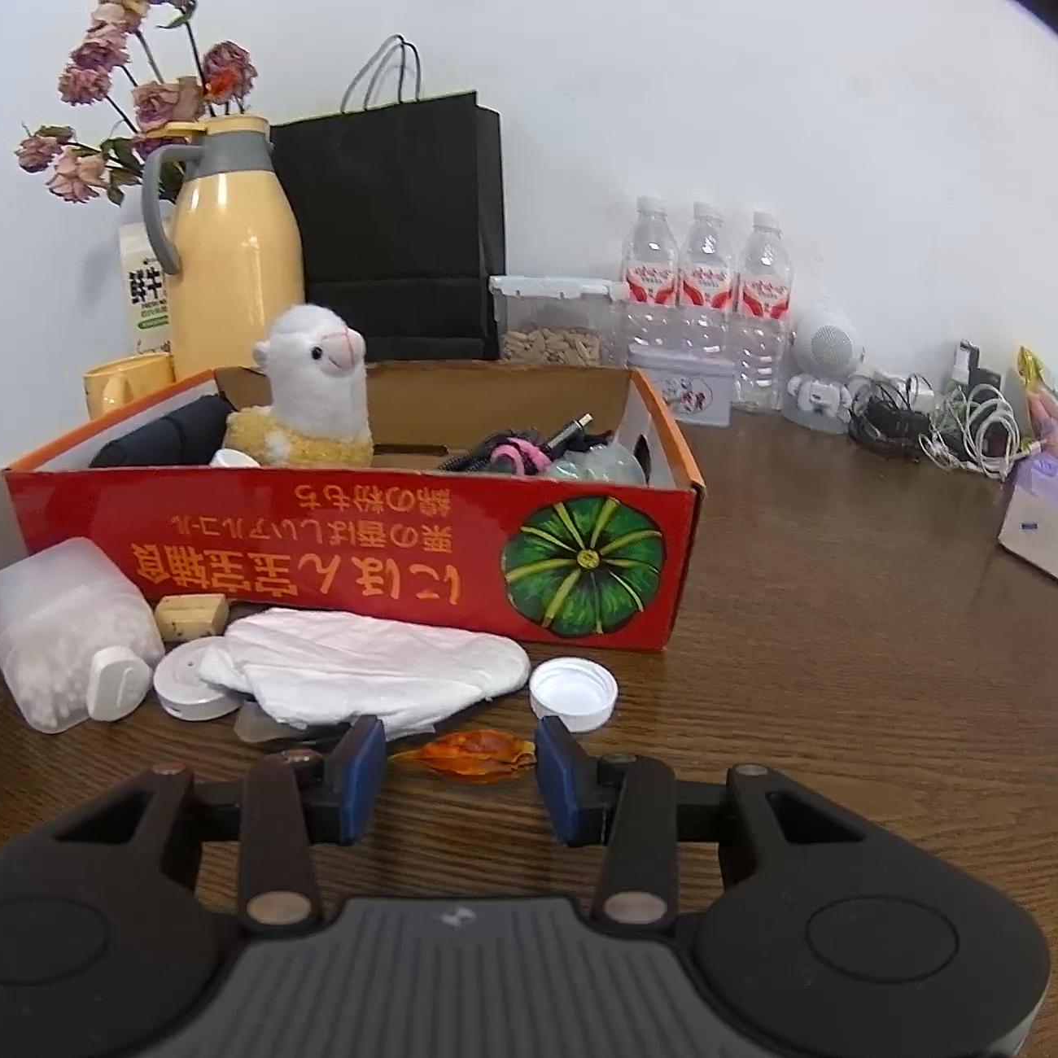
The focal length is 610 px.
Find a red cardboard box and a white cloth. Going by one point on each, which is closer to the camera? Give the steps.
Red cardboard box: pixel (407, 541), depth ≈ 22.3 cm
White cloth: pixel (312, 666), depth ≈ 19.2 cm
Comparison: 19.2 < 22.3
Closer: white cloth
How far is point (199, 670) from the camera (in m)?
0.20
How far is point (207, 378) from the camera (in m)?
0.42
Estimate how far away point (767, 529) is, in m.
0.33
